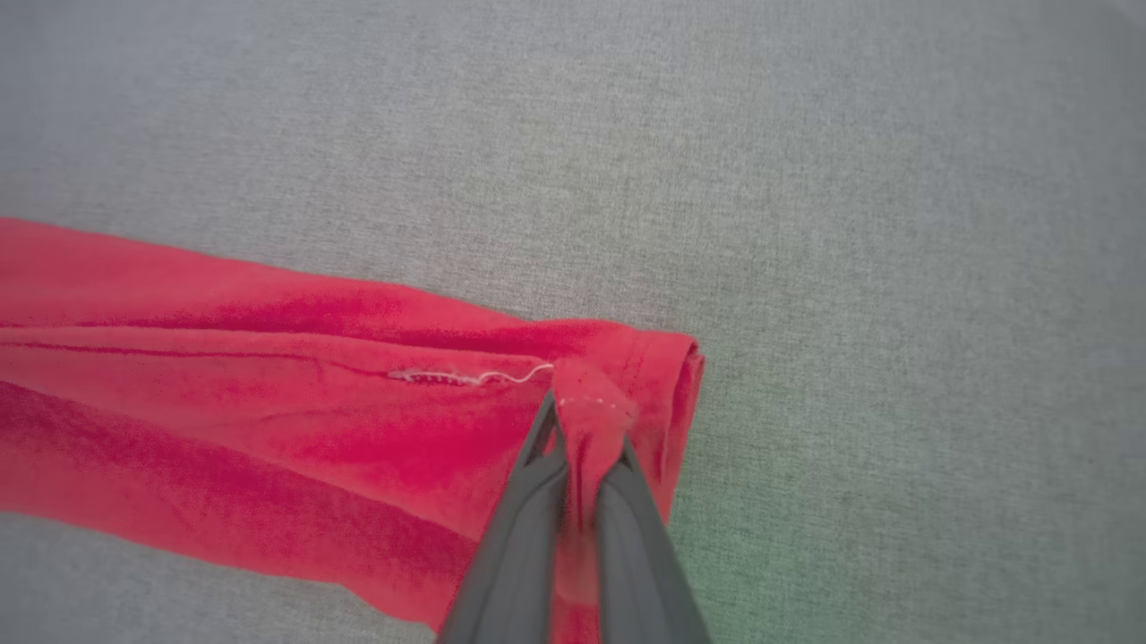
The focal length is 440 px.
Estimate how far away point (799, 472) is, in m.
0.14
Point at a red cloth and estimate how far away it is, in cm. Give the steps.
Location: (269, 417)
Edge pixels: (302, 577), (353, 280)
Apparent size = √((353 - 302)² + (577 - 280)²) = 301 px
Actual size ≈ 9.8 cm
Depth = focal length × actual size / apparent size = 440 × 9.8 / 301 = 14.3 cm
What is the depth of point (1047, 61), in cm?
20.1
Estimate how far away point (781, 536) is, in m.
0.14
